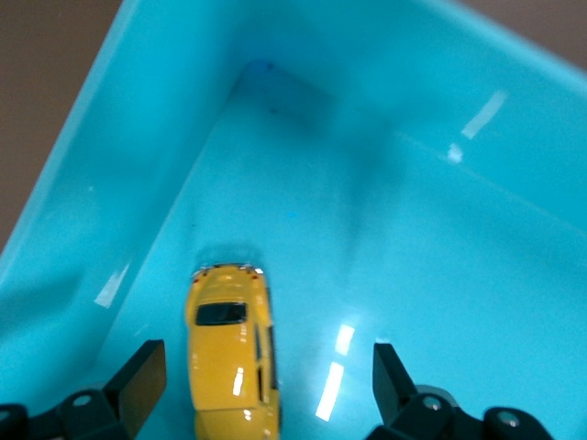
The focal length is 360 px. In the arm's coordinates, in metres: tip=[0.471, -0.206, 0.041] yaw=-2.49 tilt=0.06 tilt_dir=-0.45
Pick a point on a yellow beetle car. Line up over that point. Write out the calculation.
Yellow beetle car: pixel (231, 352)
Going straight down, the gripper lands at: (279, 313)
Error right in the image ≈ -0.022 m
Error up in the image ≈ -0.007 m
Image right, in the arm's axes = (cos(yaw), sin(yaw)) = (cos(-2.49), sin(-2.49)) = (-0.795, -0.606)
Image up, in the arm's axes = (-sin(yaw), cos(yaw)) = (0.606, -0.795)
Move = error right × image right + error up × image up = -0.022 × (-0.795, -0.606) + (-0.007) × (0.606, -0.795) = (0.013, 0.019) m
Goal = tip + move = (0.471, -0.206) + (0.013, 0.019) = (0.484, -0.187) m
Length of the move = √(0.013² + 0.019²) = 0.023 m
Lined up to begin with (within 0.02 m)? 0.023 ≥ 0.02, so no
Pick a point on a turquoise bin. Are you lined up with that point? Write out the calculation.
Turquoise bin: pixel (383, 153)
Going straight down, the gripper lands at: (279, 313)
Error right in the image ≈ 0.063 m
Error up in the image ≈ 0.095 m
Image right, in the arm's axes = (cos(yaw), sin(yaw)) = (cos(-2.49), sin(-2.49)) = (-0.795, -0.606)
Image up, in the arm's axes = (-sin(yaw), cos(yaw)) = (0.606, -0.795)
Move = error right × image right + error up × image up = 0.063 × (-0.795, -0.606) + 0.095 × (0.606, -0.795) = (0.007, -0.114) m
Goal = tip + move = (0.471, -0.206) + (0.007, -0.114) = (0.478, -0.320) m
Length of the move = √(0.007² + (-0.114)²) = 0.114 m
Lined up (within 0.02 m)? 0.114 ≥ 0.02, so no
